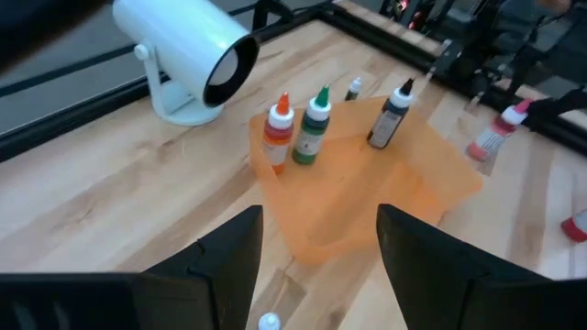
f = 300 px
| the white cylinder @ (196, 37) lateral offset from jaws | left 0.121m |
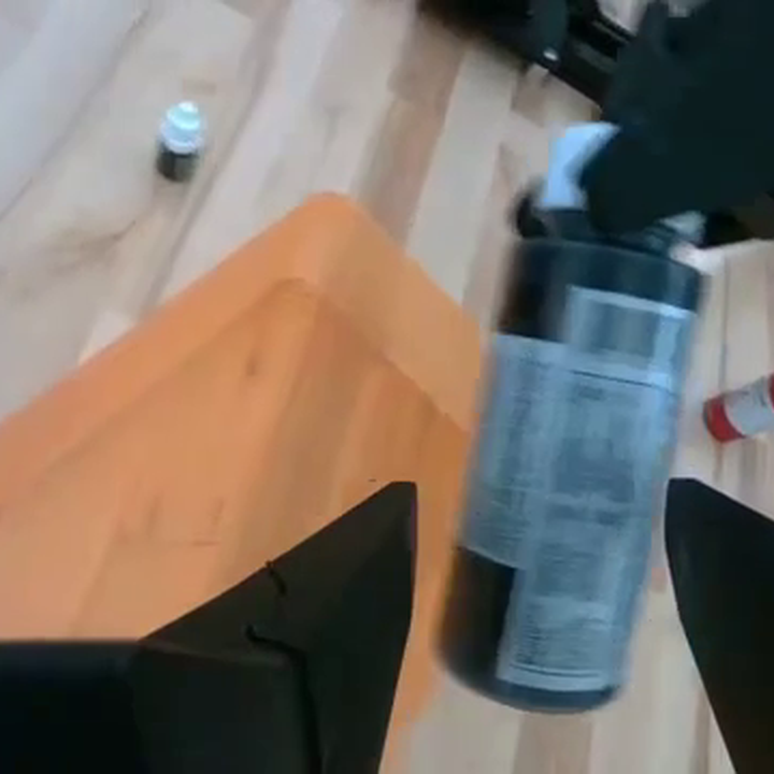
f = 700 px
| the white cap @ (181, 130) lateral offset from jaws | left 0.160m |
